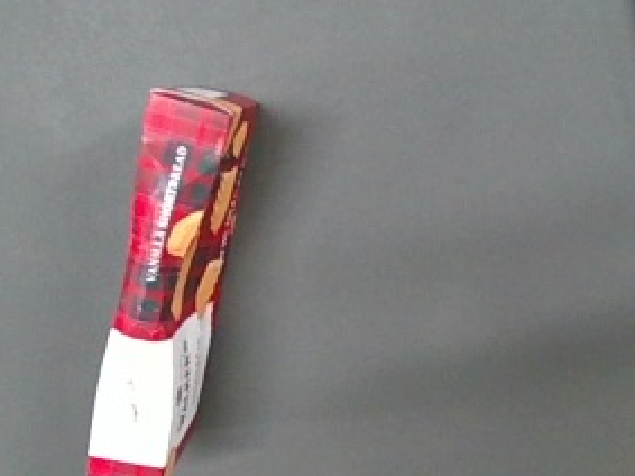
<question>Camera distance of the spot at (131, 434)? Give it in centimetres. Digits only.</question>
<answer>42.6</answer>
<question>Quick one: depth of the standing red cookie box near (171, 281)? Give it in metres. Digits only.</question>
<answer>0.414</answer>
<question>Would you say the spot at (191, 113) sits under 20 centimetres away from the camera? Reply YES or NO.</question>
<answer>NO.</answer>
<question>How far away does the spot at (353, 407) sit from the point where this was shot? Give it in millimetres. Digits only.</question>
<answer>528</answer>
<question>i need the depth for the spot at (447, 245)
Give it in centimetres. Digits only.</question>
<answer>50.9</answer>
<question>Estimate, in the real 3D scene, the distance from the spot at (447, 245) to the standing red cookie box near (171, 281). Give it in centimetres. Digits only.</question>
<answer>17.4</answer>
